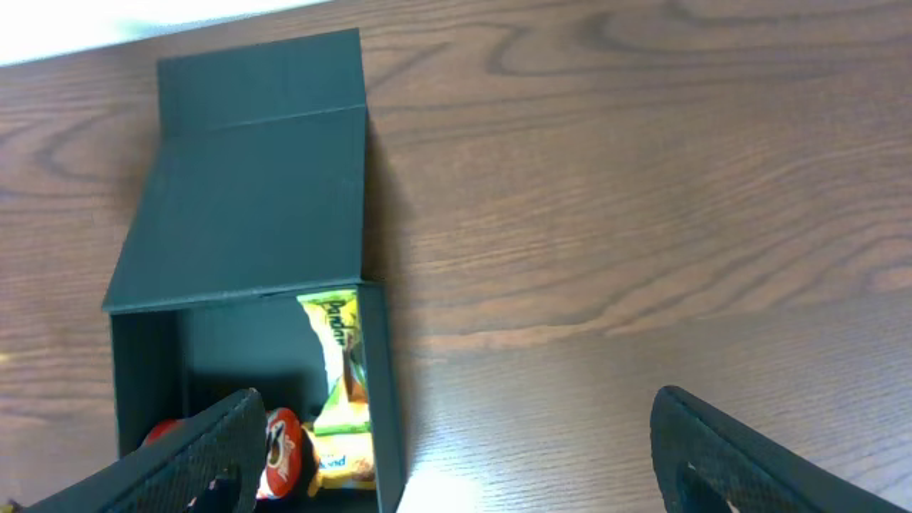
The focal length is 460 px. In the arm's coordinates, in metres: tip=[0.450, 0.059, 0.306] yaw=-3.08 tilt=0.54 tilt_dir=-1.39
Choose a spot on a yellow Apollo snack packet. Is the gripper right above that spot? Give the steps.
Yellow Apollo snack packet: at (344, 451)
Spot straight below the gripper: (477, 334)
Error right in the image ≈ -0.107 m
Error up in the image ≈ -0.095 m
Image right, in the arm's axes = (cos(yaw), sin(yaw)) = (cos(-3.08), sin(-3.08)) = (-0.998, -0.062)
Image up, in the arm's axes = (-sin(yaw), cos(yaw)) = (0.062, -0.998)
Move = error right * image right + error up * image up = -0.107 * (-0.998, -0.062) + (-0.095) * (0.062, -0.998) = (0.101, 0.101) m
Target = tip + move = (0.450, 0.059) + (0.101, 0.101) = (0.551, 0.160) m
Length of the move = sqrt(0.101^2 + 0.101^2) = 0.143 m
Lined up (within 0.02 m)? 0.143 >= 0.02, so no
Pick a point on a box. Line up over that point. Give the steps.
Box: at (242, 241)
Spot straight below the gripper: (477, 334)
Error right in the image ≈ -0.184 m
Error up in the image ≈ 0.072 m
Image right, in the arm's axes = (cos(yaw), sin(yaw)) = (cos(-3.08), sin(-3.08)) = (-0.998, -0.062)
Image up, in the arm's axes = (-sin(yaw), cos(yaw)) = (0.062, -0.998)
Move = error right * image right + error up * image up = -0.184 * (-0.998, -0.062) + 0.072 * (0.062, -0.998) = (0.188, -0.060) m
Target = tip + move = (0.450, 0.059) + (0.188, -0.060) = (0.638, -0.001) m
Length of the move = sqrt(0.188^2 + (-0.060)^2) = 0.197 m
Already lined up (within 0.02 m)? 0.197 >= 0.02, so no
